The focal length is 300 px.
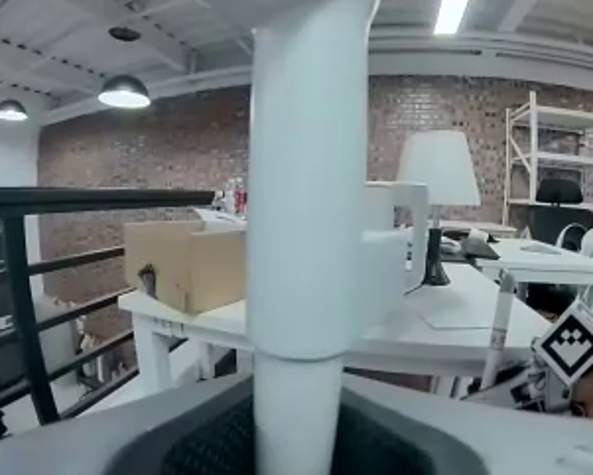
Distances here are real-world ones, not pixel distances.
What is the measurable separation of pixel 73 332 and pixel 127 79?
15.007ft

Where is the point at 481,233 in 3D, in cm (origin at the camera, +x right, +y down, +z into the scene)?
(98.4, -1.5, 146.0)

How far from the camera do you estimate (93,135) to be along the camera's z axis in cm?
437.1

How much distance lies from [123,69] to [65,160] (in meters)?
2.092

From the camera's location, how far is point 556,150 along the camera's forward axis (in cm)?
263.1

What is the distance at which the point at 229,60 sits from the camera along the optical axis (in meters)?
3.625

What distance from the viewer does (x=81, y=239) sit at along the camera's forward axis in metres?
4.539

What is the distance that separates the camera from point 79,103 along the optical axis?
4.226 metres

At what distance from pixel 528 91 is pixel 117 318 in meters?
6.687

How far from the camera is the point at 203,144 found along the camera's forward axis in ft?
12.578

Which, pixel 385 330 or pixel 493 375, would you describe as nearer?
pixel 493 375

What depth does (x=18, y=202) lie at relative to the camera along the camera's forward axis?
63.3 cm

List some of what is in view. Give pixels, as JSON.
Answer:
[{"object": "white brush handle", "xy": [306, 318]}]

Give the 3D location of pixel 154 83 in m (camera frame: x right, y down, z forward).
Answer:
(-2.060, -2.245, 3.788)

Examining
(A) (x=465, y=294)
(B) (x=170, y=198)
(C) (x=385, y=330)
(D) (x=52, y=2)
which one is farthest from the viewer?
(D) (x=52, y=2)

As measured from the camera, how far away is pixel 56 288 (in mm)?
4637

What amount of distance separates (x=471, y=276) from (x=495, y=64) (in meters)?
3.390
